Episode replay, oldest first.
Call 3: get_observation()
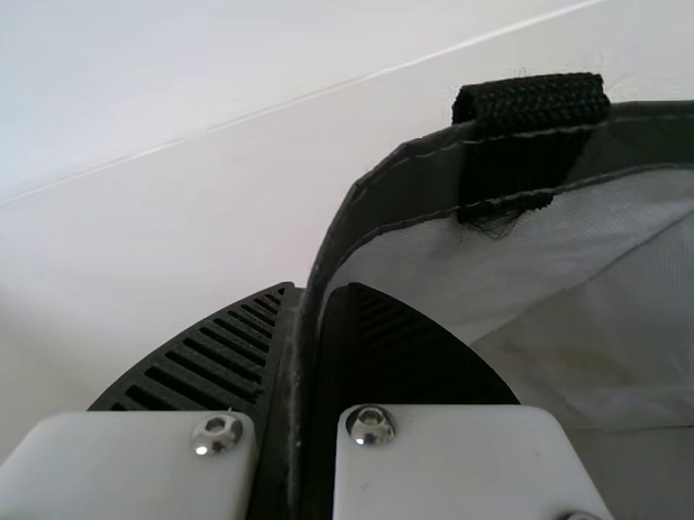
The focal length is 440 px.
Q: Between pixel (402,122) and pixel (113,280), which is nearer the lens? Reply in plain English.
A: Pixel (402,122) is the nearer one.
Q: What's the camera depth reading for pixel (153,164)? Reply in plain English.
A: That's 446 mm.
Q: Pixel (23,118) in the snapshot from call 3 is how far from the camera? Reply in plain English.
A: It's 442 mm away.
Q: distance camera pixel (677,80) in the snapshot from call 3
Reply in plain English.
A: That's 357 mm.
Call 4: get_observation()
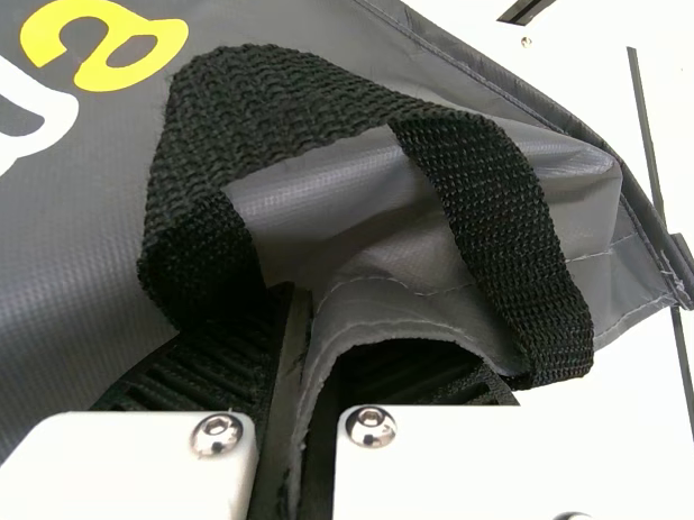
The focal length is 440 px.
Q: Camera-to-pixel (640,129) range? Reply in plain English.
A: I'd say 500 mm.
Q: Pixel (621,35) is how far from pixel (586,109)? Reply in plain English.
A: Somewhere around 125 mm.
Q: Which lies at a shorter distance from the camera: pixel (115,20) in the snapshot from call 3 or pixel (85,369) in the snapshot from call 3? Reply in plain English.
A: Pixel (115,20) in the snapshot from call 3, it seems.
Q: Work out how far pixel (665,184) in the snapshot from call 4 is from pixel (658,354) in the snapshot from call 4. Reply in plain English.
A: Estimated: 196 mm.
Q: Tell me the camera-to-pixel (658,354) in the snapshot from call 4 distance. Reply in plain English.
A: Its depth is about 467 mm.
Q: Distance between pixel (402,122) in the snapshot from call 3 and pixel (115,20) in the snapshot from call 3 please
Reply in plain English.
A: It's about 268 mm.
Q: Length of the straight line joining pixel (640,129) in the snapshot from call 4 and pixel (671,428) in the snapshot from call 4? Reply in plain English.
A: Approximately 334 mm.
